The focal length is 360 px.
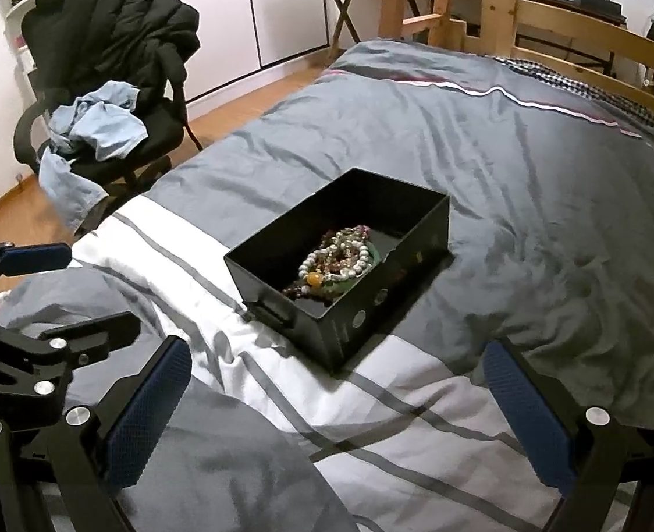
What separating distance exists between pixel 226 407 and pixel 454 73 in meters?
0.658

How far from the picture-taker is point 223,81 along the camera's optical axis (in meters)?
1.983

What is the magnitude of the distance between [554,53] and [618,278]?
1884 mm

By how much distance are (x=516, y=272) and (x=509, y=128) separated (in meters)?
0.266

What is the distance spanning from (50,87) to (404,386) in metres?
1.362

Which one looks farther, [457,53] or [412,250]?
[457,53]

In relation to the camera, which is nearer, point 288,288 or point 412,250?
point 412,250

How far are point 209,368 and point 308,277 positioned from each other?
0.121 meters

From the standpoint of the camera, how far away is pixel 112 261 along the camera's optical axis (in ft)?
1.089

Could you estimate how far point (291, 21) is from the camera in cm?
208.2

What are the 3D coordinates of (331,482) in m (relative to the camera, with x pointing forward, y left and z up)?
(0.215, -0.002, -0.149)

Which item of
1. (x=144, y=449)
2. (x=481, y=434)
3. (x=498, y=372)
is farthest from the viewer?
(x=481, y=434)

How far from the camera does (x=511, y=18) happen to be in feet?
2.178

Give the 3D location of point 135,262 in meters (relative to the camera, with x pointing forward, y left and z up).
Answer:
(0.371, 0.219, 0.001)

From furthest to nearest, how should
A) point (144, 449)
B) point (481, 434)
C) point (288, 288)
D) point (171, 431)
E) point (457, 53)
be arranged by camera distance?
point (457, 53) > point (288, 288) > point (481, 434) > point (171, 431) > point (144, 449)

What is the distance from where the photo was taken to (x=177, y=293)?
336 millimetres

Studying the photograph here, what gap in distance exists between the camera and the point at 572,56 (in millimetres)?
1358

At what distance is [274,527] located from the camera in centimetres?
14.1

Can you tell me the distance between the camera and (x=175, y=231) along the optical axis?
1.311 feet

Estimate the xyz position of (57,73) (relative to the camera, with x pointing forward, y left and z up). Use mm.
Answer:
(836, 934, 634)

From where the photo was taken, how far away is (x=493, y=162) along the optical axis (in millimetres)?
400

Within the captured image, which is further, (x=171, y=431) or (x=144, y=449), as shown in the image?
(x=171, y=431)

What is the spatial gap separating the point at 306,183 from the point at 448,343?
10.50 inches
